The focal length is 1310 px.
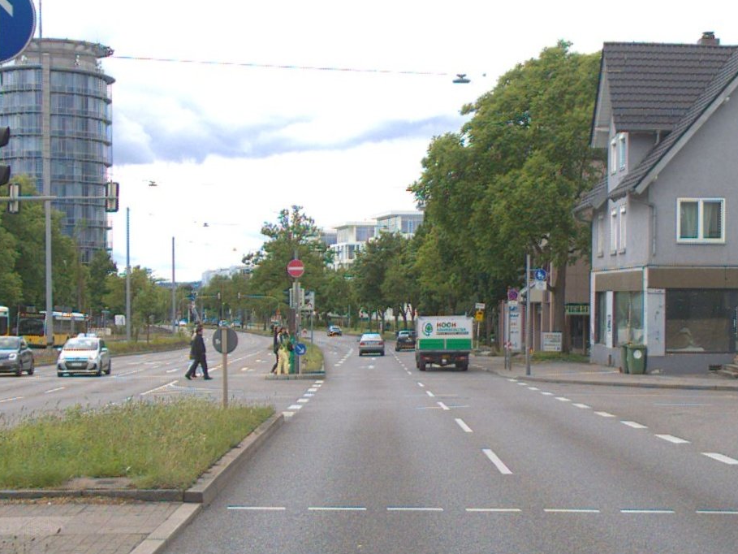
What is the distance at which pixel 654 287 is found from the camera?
148 feet

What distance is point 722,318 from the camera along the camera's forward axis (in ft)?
149

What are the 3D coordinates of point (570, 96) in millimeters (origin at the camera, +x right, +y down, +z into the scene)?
(9560, -8166, 62343)

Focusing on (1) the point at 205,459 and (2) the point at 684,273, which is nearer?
(1) the point at 205,459

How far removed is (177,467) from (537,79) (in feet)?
178

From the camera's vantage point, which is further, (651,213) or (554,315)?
(554,315)

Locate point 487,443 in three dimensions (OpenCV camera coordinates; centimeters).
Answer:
(166, 221, 1817)

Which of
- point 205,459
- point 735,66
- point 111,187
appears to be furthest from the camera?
point 735,66

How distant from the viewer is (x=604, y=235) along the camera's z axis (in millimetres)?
53625

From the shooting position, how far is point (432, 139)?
2620 inches

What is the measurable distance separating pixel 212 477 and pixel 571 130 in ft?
166

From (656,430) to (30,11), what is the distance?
47.9 feet

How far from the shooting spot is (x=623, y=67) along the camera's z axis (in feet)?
164

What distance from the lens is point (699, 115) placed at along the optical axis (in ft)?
147

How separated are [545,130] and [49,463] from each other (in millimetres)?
51115

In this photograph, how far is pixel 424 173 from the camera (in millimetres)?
65969

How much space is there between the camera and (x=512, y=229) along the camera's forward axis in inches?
2399

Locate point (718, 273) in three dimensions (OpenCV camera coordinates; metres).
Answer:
(12.17, -0.12, 45.24)

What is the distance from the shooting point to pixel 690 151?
4537 centimetres

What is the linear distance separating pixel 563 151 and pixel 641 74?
38.3 ft

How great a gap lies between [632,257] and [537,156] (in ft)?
43.7

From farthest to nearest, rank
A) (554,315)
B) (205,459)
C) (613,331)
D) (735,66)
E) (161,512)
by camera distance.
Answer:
(554,315), (613,331), (735,66), (205,459), (161,512)

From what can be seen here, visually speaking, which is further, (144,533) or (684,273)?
(684,273)
